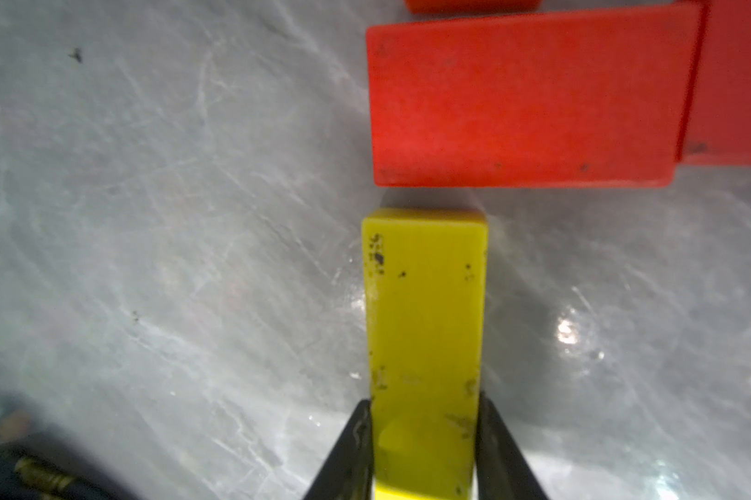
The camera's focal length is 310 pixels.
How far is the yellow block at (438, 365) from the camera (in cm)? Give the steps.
Actual size ≈ 2.6 cm
Edge pixels: (370, 365), (479, 365)
Apparent size = 479 − 370 = 109 px
Distance from the camera = focal length × actual size ÷ apparent size = 310 × 2.6 ÷ 109 = 7.4 cm
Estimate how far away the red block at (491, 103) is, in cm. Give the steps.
Actual size ≈ 5.8 cm
Edge pixels: (371, 110), (686, 93)
Apparent size = √((686 − 371)² + (110 − 93)²) = 315 px
Distance from the camera = focal length × actual size ÷ apparent size = 310 × 5.8 ÷ 315 = 5.7 cm
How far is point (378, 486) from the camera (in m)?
0.084
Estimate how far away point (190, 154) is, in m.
0.088
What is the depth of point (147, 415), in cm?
11.9
